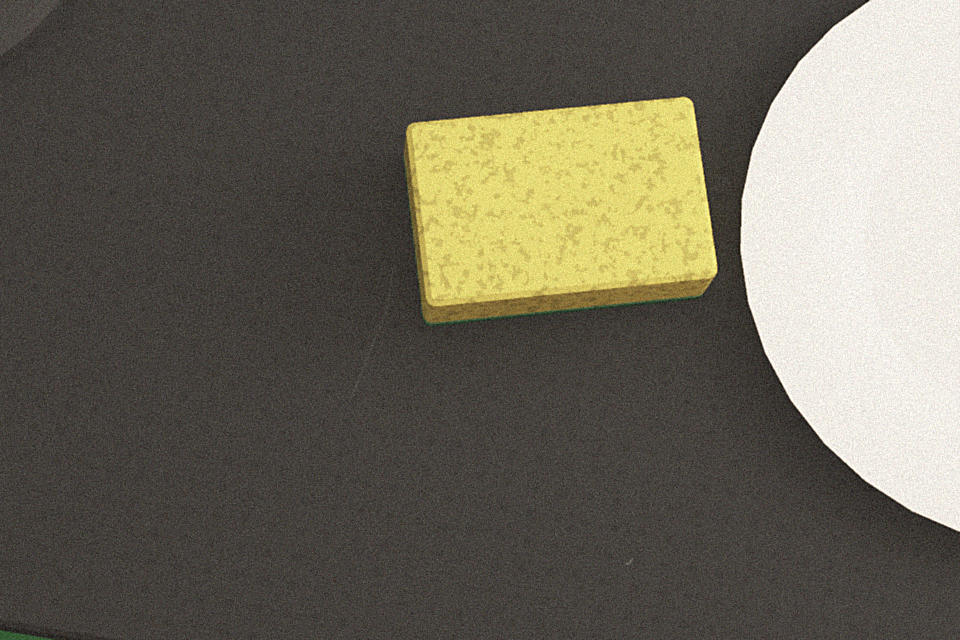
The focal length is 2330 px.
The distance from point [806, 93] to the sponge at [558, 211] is 11.9 cm.
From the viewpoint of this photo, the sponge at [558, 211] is 87.6 cm away.
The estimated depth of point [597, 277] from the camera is 87.1 cm.
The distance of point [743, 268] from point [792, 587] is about 12.6 cm.
